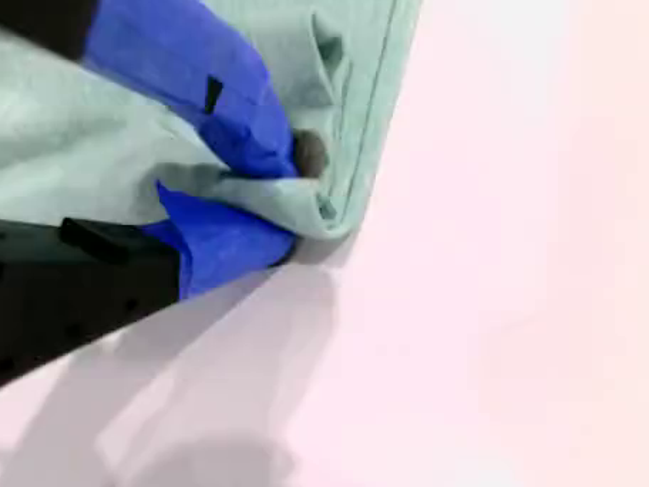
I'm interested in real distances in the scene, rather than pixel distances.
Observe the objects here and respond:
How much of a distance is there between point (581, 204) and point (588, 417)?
0.151 ft

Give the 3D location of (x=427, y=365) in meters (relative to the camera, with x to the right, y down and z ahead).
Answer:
(0.022, 0.028, 0.129)

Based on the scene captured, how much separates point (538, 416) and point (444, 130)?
0.239 feet

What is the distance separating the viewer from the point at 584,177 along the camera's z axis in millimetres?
127

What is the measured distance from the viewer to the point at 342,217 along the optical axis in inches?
5.55

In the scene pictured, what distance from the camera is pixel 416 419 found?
127mm

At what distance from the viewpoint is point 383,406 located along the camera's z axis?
13.1cm

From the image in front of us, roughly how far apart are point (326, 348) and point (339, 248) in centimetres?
2.6

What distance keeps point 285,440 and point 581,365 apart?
2.58 inches

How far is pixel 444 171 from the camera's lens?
0.14 metres

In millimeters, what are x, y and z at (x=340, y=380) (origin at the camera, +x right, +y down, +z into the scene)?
(4, 34, 137)

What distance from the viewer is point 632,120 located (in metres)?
0.13

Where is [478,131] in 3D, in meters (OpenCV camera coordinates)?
(0.036, -0.029, 0.140)

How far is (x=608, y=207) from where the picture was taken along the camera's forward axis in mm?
123

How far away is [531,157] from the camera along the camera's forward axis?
0.13 meters

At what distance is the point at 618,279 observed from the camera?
118 mm

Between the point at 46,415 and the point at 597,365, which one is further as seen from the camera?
the point at 46,415

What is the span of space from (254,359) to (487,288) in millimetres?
59

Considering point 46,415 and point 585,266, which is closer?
point 585,266

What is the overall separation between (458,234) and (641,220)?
0.04m
